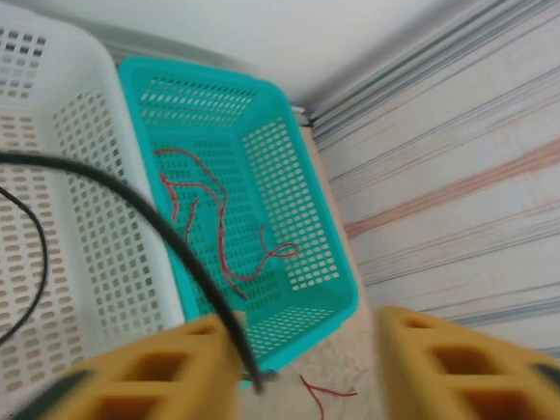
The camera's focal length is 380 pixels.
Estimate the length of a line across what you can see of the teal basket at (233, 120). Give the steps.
Real size ≈ 35.8 cm
Edges: (189, 63), (298, 355)
Size in the image = sqrt((298 - 189)^2 + (355 - 63)^2) = 312 px
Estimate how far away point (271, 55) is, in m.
0.665
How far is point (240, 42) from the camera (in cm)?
60.3
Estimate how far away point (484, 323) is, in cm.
65.8
